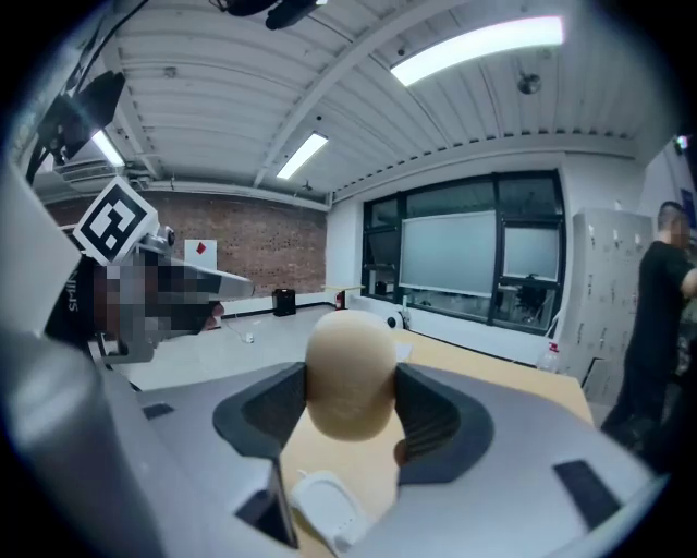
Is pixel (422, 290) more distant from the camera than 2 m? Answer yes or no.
yes
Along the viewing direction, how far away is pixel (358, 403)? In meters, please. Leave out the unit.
0.09
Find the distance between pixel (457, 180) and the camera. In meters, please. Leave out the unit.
2.05
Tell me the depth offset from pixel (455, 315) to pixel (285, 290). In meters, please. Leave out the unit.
1.01
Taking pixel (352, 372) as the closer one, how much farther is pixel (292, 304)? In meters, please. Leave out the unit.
3.30
